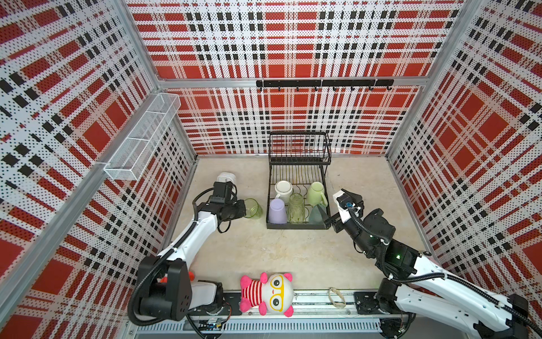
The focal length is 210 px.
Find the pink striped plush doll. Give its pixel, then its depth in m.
(274, 293), 0.702 m
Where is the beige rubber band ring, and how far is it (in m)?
(339, 305), 0.731 m
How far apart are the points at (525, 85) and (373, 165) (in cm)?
67.9
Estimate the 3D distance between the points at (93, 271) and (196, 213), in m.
0.371
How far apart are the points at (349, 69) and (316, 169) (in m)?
0.499
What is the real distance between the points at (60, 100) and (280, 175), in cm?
82.7
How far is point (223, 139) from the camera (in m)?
1.208
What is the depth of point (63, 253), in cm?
53.5
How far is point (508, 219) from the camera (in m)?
0.616
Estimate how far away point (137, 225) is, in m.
0.806
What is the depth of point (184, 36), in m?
0.786
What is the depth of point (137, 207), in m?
0.806
